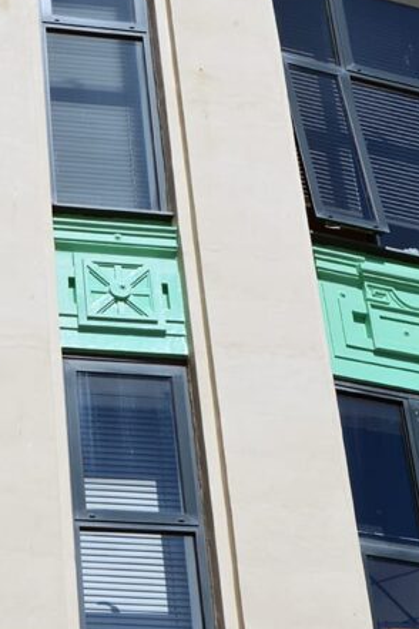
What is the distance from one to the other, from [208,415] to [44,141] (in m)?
2.31

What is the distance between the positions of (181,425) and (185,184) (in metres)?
1.83

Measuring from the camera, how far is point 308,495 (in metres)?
12.1

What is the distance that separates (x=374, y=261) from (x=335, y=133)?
4.29 feet

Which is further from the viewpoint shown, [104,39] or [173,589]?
[104,39]

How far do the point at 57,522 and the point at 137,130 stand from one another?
354 centimetres

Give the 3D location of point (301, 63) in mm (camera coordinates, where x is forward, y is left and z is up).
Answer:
(14708, -715, 1939)

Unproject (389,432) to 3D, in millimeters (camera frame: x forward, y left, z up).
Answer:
(13041, -1211, -791)

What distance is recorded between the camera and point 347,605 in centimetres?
1175

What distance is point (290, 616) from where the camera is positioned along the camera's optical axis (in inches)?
456

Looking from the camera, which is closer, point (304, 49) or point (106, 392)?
point (106, 392)

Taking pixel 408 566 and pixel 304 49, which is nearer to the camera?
pixel 408 566

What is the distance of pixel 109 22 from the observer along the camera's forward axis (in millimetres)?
14387

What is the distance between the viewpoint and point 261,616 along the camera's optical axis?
11530 millimetres

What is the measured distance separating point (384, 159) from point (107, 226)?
2.62 metres

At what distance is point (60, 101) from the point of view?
13888 mm

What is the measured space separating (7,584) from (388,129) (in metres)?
5.37

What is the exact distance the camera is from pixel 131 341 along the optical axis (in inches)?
498

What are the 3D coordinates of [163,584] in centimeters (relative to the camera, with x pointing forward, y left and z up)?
(1193, 29, -166)

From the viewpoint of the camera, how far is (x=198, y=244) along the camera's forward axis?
1298 cm

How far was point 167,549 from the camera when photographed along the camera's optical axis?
1205 cm
